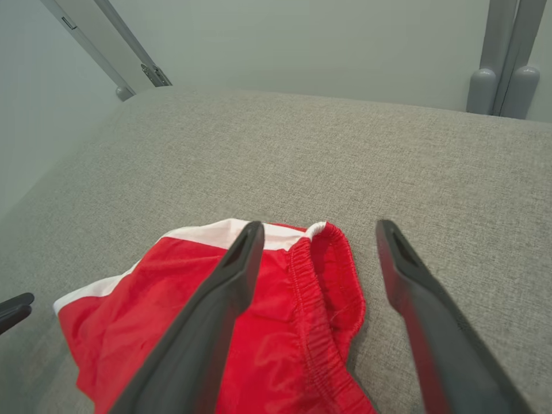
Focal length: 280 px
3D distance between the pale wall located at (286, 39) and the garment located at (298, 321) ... 570mm
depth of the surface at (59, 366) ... 239mm
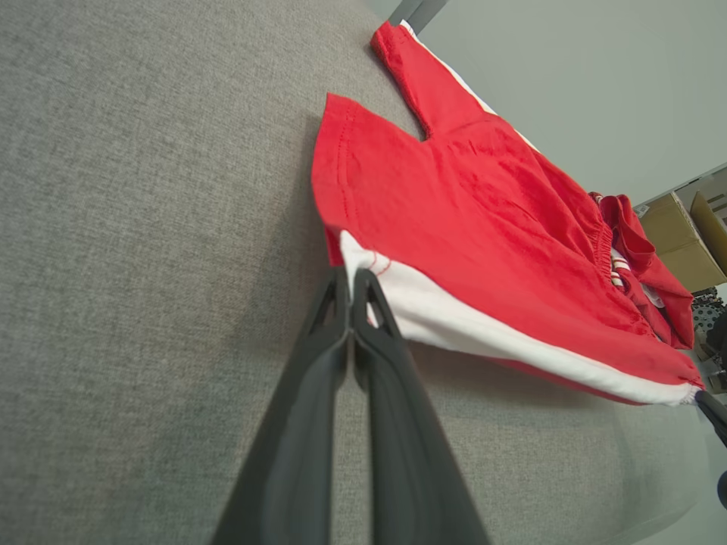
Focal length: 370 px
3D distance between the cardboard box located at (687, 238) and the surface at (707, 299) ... 1687mm
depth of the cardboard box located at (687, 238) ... 988mm
